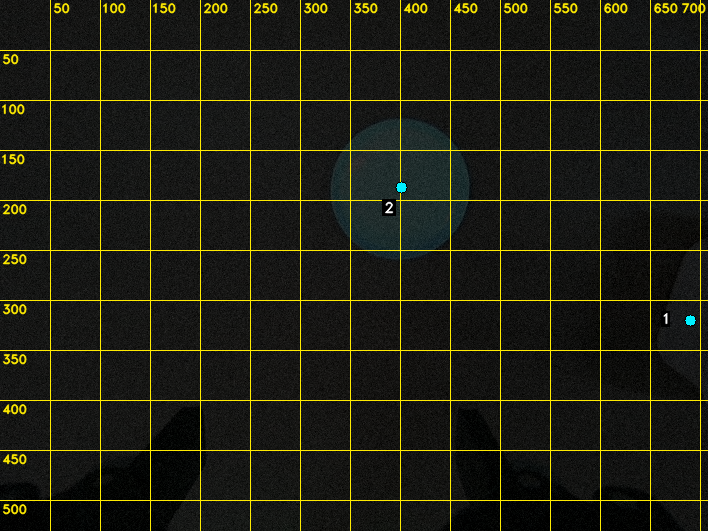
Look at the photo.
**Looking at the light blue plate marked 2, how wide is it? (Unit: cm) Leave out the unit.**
18.6

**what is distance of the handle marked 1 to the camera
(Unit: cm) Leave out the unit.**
53.7

